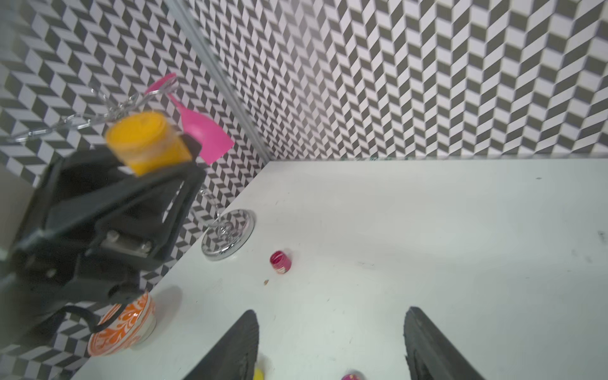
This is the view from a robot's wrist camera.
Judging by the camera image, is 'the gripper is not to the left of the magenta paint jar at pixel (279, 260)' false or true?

true

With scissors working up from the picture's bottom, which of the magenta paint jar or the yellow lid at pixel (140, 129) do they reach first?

the magenta paint jar

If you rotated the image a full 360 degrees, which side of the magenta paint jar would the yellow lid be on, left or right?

left

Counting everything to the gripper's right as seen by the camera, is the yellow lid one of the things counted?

no

